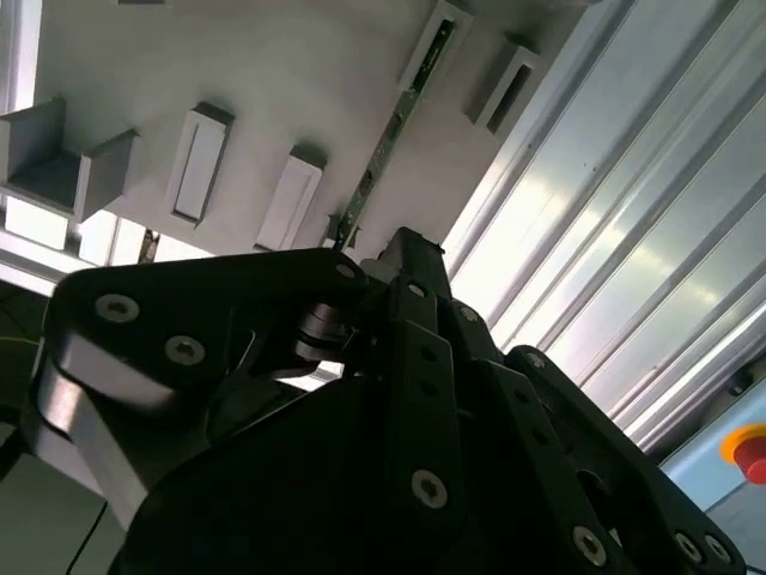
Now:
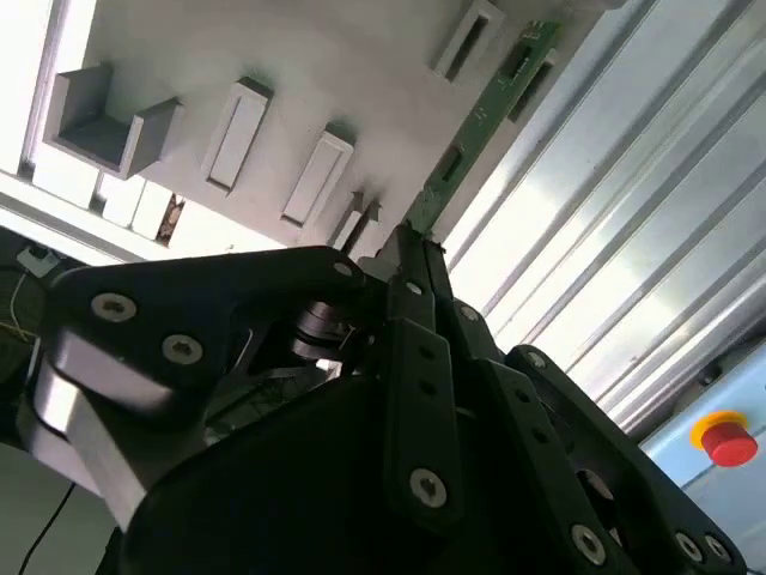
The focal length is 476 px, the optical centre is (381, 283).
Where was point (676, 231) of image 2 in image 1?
[690, 233]
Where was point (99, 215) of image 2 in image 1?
[76, 255]
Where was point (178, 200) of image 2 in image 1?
[155, 235]
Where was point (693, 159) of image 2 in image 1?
[704, 154]
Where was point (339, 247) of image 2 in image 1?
hidden
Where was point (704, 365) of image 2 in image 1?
[731, 374]
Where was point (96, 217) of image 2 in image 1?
[72, 258]
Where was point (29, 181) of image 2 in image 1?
[3, 227]
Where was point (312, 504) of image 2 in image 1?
on the gripper
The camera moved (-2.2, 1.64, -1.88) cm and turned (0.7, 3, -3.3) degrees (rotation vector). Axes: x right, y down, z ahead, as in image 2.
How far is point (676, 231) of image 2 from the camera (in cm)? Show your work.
In image 1: (690, 233)
Lens distortion: small
Corrected for the turn = (690, 233) rotated by (-0.7, -3, 3.3) degrees = (658, 257)
Parallax in y = 257 - 231 = 26 px
Pixels from centre = 257 - 283 = -26 px
Depth = (focal length * move down - pixels from centre * move ahead) / parallax = (476 * 1.64 - (-26) * (-1.88)) / 26 = (780.64 - 48.88) / 26 = 731.76 / 26 = 28.1 cm
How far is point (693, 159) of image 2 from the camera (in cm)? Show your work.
In image 1: (704, 154)
Lens distortion: small
Corrected for the turn = (704, 154) rotated by (-0.7, -3, 3.3) degrees = (674, 182)
Parallax in y = 182 - 159 = 23 px
Pixels from centre = 182 - 283 = -101 px
Depth = (focal length * move down - pixels from centre * move ahead) / parallax = (476 * 1.64 - (-101) * (-1.88)) / 23 = (780.64 - 189.88) / 23 = 590.76 / 23 = 25.7 cm
